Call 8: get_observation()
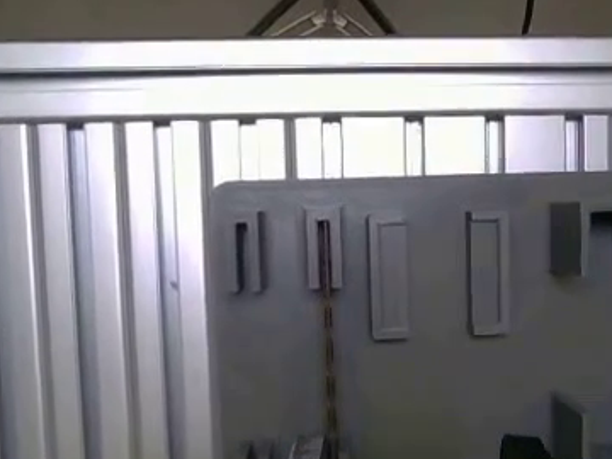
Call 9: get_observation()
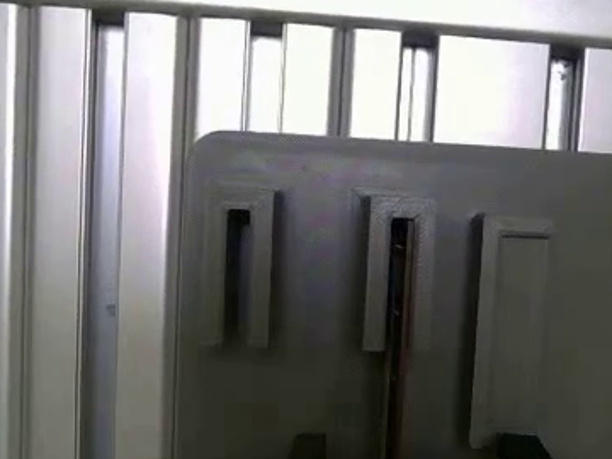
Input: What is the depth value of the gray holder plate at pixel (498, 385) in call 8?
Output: ~31.3 centimeters
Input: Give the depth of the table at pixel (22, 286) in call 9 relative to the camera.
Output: ~17.9 centimeters
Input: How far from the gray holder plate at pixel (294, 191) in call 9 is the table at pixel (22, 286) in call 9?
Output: ~7.6 centimeters
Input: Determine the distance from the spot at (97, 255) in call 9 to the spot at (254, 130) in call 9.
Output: ~5.2 centimeters
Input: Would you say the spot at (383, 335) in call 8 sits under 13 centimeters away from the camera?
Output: no
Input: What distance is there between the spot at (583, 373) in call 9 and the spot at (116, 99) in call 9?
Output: ~13.9 centimeters
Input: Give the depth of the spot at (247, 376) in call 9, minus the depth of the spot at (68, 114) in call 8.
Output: -15.5 centimeters
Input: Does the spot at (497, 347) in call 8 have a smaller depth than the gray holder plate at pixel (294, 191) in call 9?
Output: no
